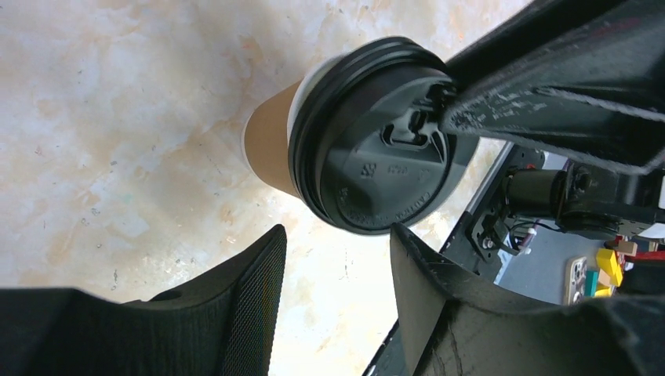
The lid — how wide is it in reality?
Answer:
0.066 meters
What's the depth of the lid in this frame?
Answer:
0.133 meters
